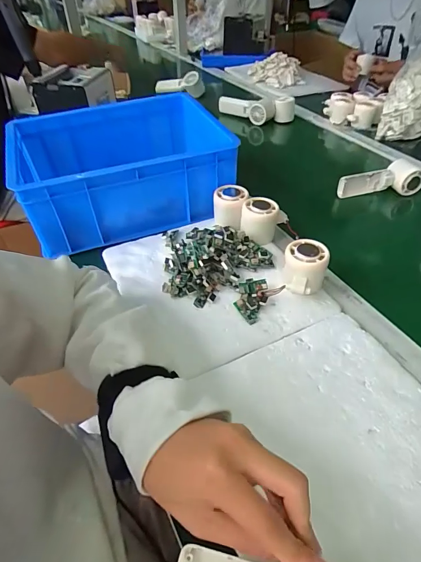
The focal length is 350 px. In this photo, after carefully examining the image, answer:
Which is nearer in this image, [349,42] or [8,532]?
[8,532]

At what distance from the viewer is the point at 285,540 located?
0.651 ft

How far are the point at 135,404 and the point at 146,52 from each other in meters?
2.107

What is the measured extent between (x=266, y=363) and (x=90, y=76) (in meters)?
0.703

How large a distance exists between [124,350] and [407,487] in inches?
10.94

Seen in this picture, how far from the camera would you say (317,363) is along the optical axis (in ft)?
1.297

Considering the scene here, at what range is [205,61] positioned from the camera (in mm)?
1475

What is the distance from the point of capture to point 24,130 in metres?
0.626

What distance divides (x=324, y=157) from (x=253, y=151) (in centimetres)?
20.6

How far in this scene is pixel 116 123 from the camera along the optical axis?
0.667 m

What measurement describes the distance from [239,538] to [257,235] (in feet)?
1.456

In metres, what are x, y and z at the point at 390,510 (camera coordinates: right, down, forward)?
(0.150, 0.191, 0.283)

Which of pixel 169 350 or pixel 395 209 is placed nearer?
pixel 169 350

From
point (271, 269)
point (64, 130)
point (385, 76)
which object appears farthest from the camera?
point (385, 76)

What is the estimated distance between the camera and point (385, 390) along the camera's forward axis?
0.370 m

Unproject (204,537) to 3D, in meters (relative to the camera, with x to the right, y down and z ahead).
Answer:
(-0.004, 0.167, 0.221)

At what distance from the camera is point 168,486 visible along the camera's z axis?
0.718 feet

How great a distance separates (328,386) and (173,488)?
0.721 ft

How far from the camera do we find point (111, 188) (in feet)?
1.694

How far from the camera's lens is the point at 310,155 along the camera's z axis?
3.404 feet

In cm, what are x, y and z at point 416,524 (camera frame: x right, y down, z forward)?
(16.8, 19.9, 27.7)

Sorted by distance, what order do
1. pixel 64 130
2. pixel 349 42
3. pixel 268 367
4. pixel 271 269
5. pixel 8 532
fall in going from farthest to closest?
pixel 349 42 > pixel 64 130 > pixel 271 269 > pixel 268 367 > pixel 8 532

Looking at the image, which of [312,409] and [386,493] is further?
[312,409]
